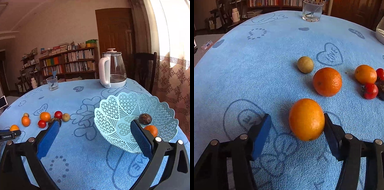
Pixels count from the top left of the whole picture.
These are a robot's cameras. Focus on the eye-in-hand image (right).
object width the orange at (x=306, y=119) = 0.035 meters.
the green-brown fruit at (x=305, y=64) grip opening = 0.028 meters.
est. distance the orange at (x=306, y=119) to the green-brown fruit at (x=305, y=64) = 0.091 meters.
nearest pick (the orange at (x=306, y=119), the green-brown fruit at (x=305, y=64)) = The orange.
